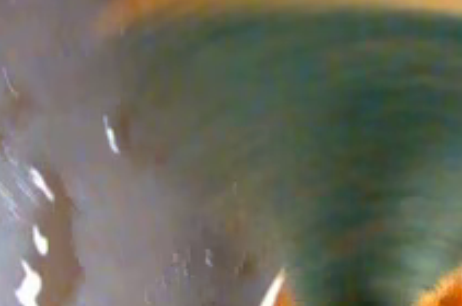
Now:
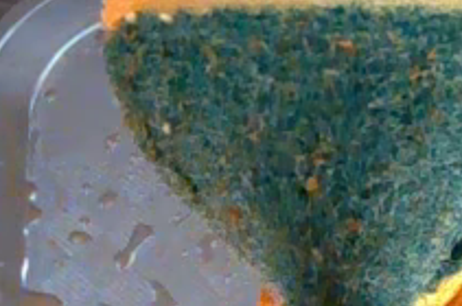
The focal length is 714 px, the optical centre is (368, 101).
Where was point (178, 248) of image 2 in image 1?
[83, 133]
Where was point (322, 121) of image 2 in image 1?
moved
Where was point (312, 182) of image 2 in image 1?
moved
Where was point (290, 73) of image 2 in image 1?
moved
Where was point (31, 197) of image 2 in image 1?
out of view
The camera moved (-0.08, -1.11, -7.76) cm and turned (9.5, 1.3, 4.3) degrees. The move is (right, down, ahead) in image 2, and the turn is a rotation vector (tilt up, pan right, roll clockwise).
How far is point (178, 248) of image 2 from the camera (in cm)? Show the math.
Same point in image 1: (83, 133)
Lens distortion: small
With the camera's turn undone = (83, 133) rotated by (-9.5, -1.3, -4.3) degrees = (65, 277)
Parallax in x = 65 - 178 = -113 px
Pixels from centre = 65 - 368 = -303 px
Depth = (focal length · move right - pixels from centre · move ahead) / parallax = (714 · (-0.08) - (-303) · (-7.76)) / (-113) = (-57.12 - 2351.28) / (-113) = -2408.4 / (-113) = 21.3 cm
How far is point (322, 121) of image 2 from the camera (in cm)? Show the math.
Same point in image 1: it moved, so can't triangulate
Estimated depth ≈ 7.6 cm
